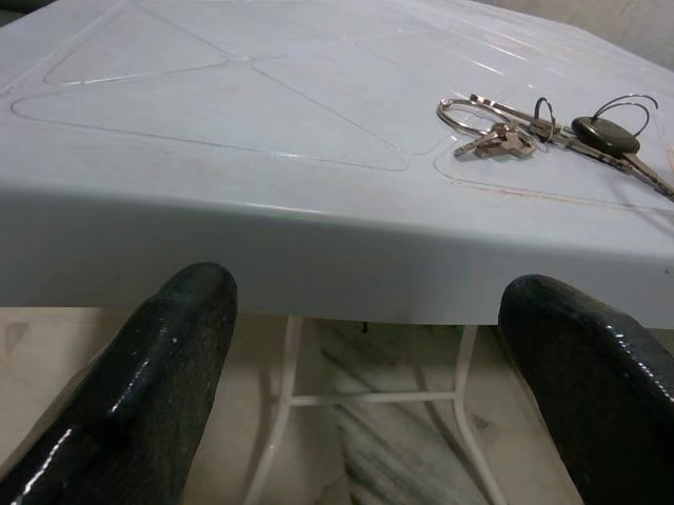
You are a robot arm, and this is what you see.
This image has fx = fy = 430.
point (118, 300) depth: 121 mm.
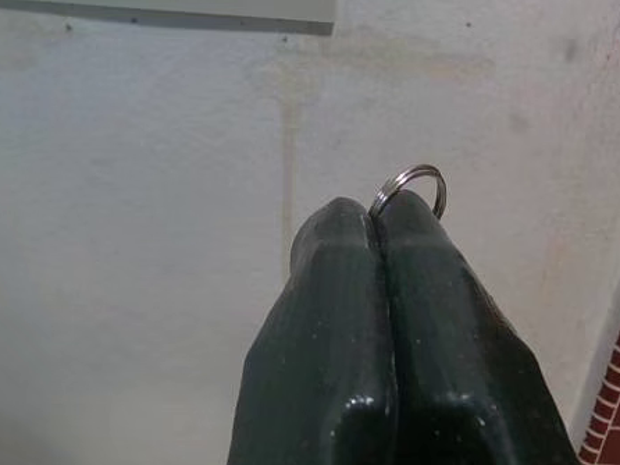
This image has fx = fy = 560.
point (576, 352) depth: 526 mm.
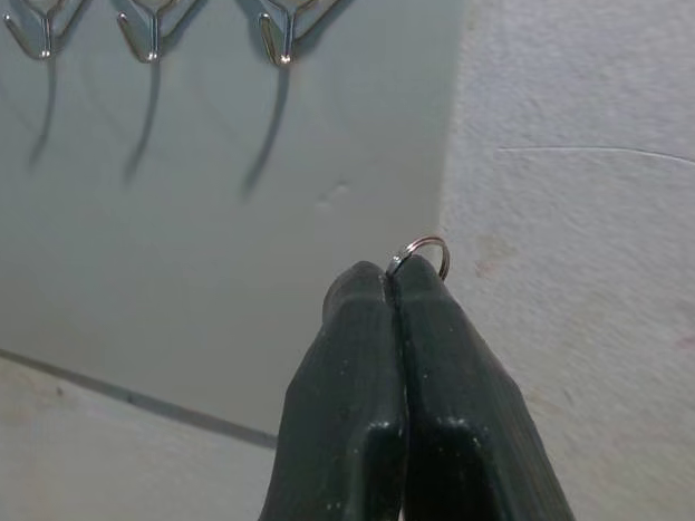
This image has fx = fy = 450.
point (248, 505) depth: 232 mm.
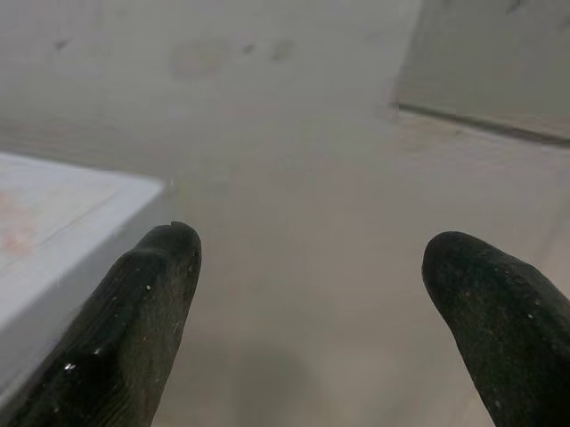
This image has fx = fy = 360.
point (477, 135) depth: 469 mm.
